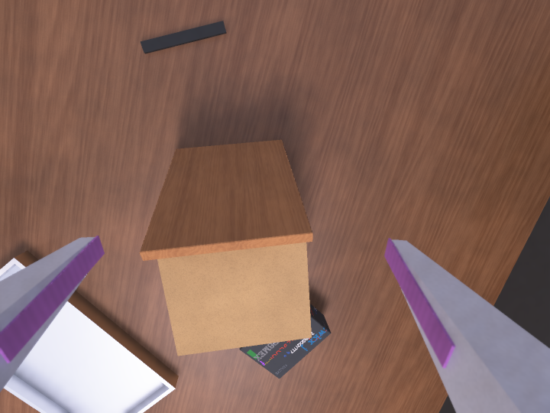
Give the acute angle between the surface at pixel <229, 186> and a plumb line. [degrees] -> 22
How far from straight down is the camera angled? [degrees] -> 16
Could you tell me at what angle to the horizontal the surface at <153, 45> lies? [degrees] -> 1
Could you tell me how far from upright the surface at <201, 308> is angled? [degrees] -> 90
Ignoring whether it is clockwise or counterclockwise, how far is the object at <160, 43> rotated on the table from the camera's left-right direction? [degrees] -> 14
